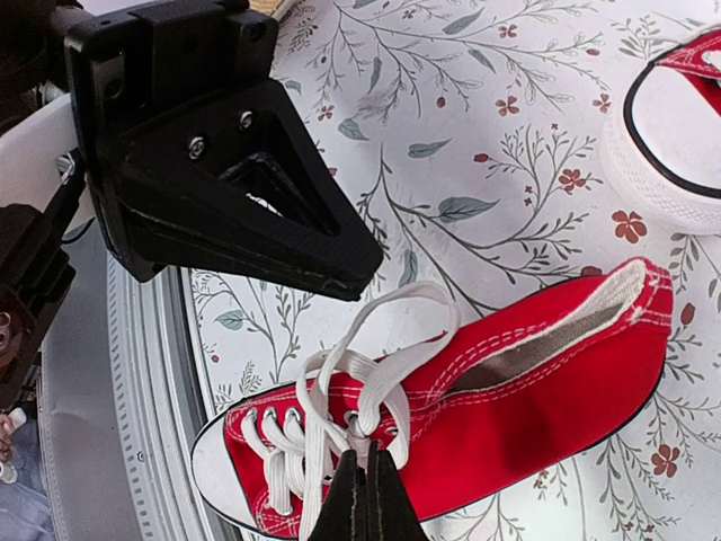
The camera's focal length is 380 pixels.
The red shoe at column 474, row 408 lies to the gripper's right.
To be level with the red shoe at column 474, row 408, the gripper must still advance 3.4 cm.
